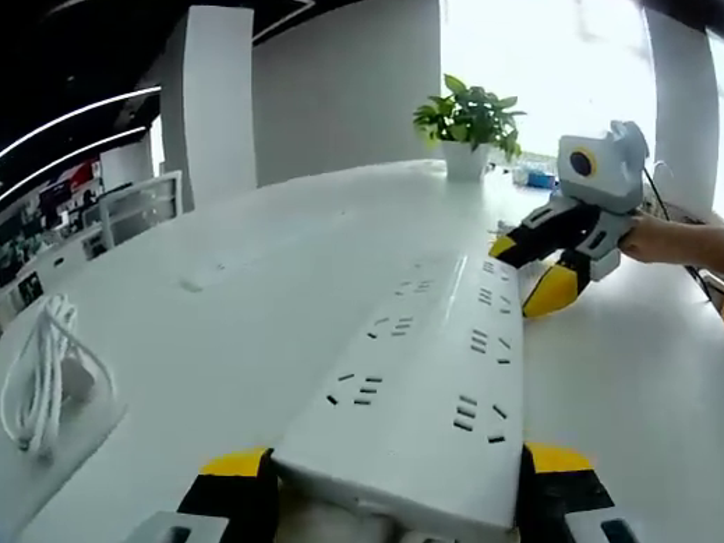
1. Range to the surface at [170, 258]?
about 36.6 cm
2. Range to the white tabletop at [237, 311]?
about 21.9 cm
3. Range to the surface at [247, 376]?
about 15.5 cm
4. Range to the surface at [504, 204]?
about 53.8 cm
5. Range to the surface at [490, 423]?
about 8.4 cm
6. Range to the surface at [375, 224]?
about 40.4 cm
